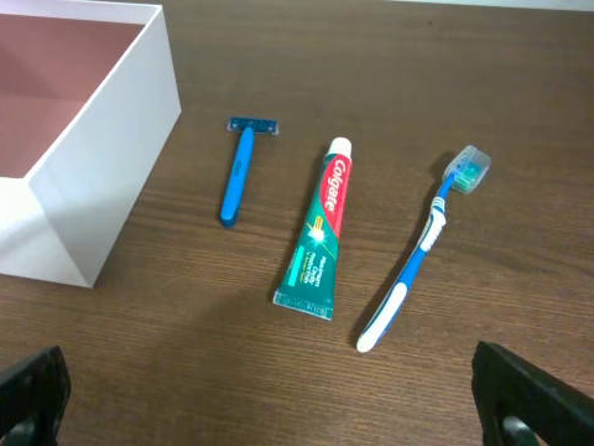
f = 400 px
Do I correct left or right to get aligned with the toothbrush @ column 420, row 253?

Right

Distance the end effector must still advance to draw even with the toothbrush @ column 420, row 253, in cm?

14.9 centimetres

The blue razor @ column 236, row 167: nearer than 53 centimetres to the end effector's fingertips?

Yes

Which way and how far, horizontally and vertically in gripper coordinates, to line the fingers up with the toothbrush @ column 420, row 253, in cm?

Right: 9.9 centimetres and down: 5.1 centimetres

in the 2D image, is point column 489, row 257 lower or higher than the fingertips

Higher

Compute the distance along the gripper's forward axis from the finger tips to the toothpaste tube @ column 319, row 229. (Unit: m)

0.157 metres

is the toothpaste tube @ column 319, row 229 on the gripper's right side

Yes

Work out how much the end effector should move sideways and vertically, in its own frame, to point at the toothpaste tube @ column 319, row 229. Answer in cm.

Right: 3.7 centimetres and down: 3.9 centimetres

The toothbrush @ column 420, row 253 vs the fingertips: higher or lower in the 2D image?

Higher

